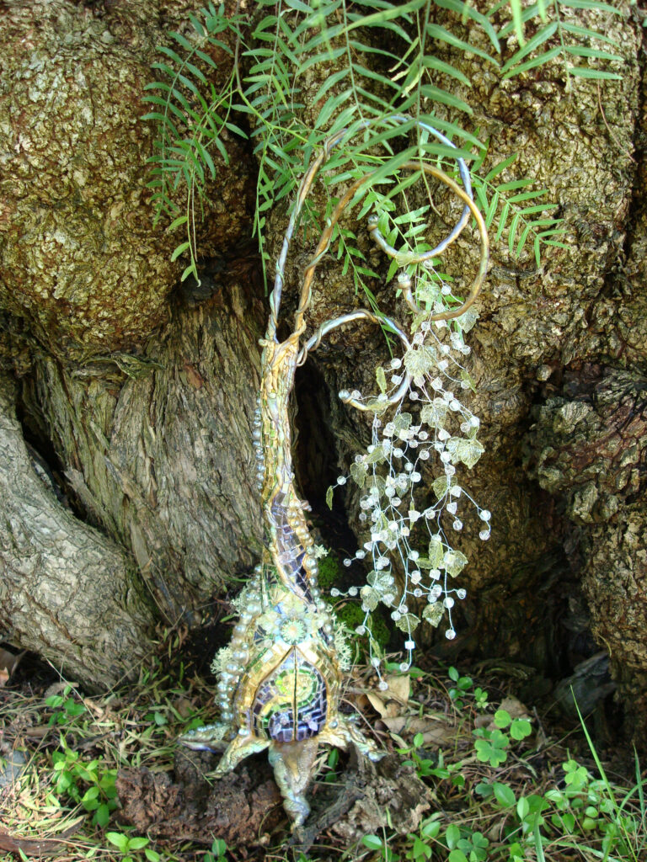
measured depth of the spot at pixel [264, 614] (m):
0.614
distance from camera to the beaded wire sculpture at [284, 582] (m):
0.612
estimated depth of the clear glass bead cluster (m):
0.597
